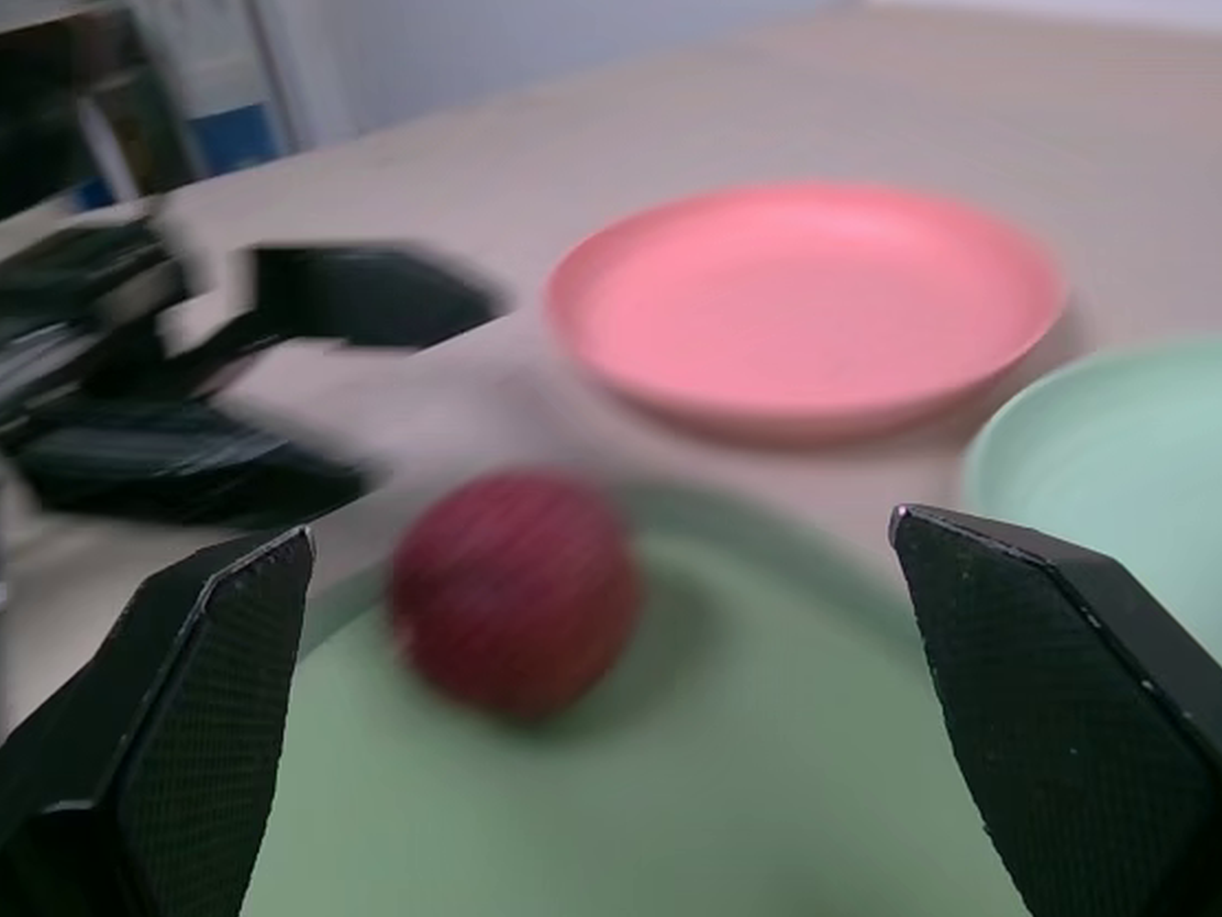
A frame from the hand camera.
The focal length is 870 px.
Q: Do you know how wide the speckled red fruit is, in inches?
A: 2.3 inches
